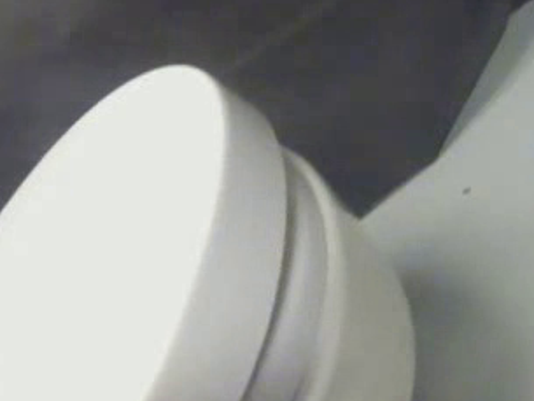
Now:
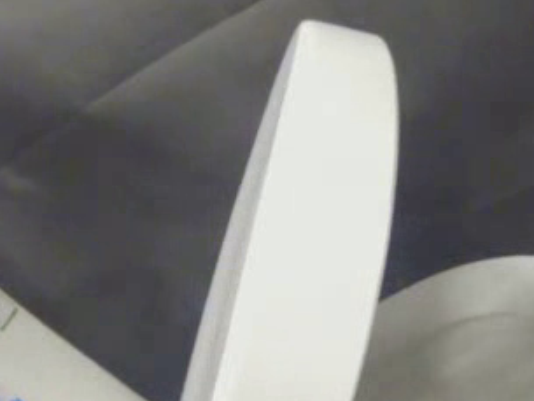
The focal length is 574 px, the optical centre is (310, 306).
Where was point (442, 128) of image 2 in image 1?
[107, 39]
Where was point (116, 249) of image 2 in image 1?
out of view
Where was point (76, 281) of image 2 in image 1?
out of view
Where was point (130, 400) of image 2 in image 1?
out of view
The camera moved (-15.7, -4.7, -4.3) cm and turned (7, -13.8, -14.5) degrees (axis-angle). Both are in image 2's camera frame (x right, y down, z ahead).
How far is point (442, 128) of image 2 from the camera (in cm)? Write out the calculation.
Same point in image 1: (107, 39)
Lens distortion: too large to triangulate
Depth by eye: about 63.7 cm
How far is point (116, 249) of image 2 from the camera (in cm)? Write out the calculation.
Same point in image 1: out of view, so can't triangulate
Depth by eye: about 74.3 cm
